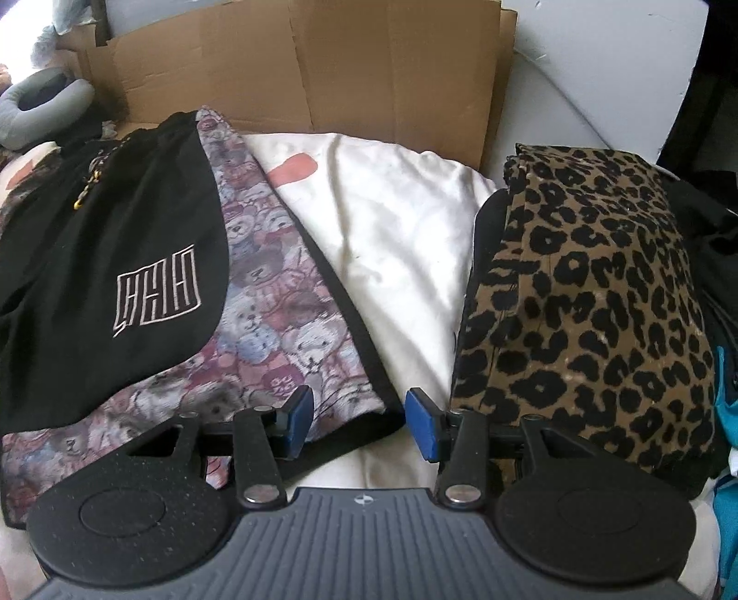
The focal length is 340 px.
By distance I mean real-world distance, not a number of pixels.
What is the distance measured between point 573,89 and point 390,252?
275 mm

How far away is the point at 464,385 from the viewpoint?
0.190 metres

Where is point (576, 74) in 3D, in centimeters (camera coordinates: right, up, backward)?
(22.1, 25.0, -24.4)

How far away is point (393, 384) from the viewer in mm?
215

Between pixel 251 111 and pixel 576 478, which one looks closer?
pixel 576 478

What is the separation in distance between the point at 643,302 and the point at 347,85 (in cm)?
37.5

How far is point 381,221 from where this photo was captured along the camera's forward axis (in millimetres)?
302

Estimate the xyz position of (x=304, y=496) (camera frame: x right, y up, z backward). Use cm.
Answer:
(-1.1, -3.3, -5.6)

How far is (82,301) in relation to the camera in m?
0.244

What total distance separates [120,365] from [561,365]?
0.986 ft

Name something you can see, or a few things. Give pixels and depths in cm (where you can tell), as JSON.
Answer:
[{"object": "bear cloth", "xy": [276, 323], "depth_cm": 23.1}, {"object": "cardboard sheet", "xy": [323, 69], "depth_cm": 33.7}, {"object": "grey neck pillow", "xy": [41, 111]}, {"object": "folded leopard-print garment", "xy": [590, 296], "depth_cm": 17.4}]

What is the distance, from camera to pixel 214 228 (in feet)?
0.965

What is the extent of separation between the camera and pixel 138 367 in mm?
212

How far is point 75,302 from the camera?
0.794 feet

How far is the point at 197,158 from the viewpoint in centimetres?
35.2

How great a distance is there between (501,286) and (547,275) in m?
0.029

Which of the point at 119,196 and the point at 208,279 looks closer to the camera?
the point at 208,279

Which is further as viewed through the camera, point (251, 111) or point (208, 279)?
point (251, 111)
